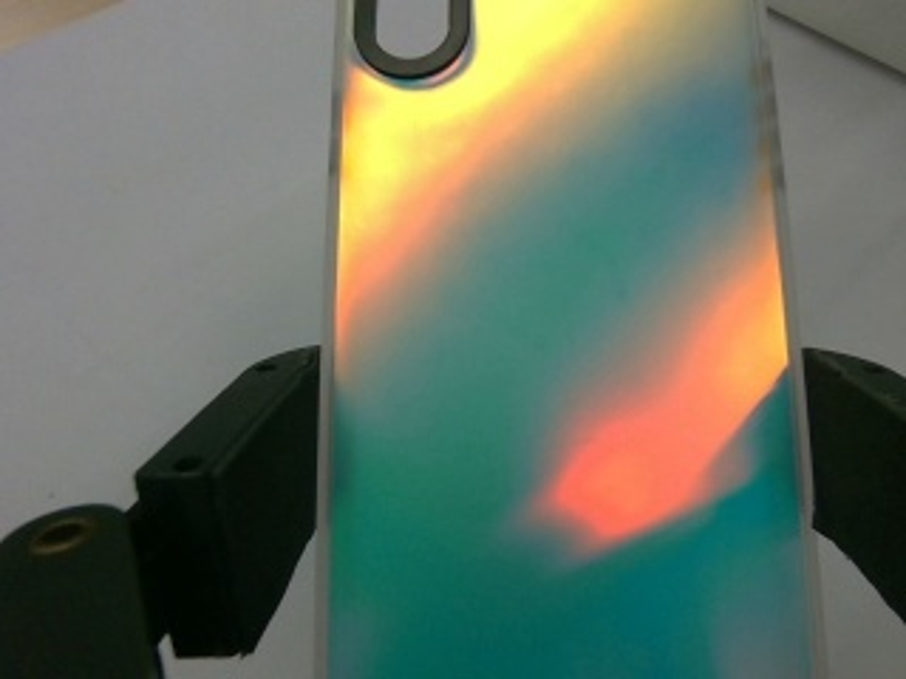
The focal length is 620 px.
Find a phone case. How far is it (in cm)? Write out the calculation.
Location: (562, 533)
Edges: (329, 339), (788, 339)
Size in the image = 788 - 329 = 459 px
Real size: about 6.3 cm
Depth = focal length * real size / size in the image = 620 * 6.3 / 459 = 8.5 cm
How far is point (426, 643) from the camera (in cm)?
7.6
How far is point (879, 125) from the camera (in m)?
0.254
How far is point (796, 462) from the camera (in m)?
0.084
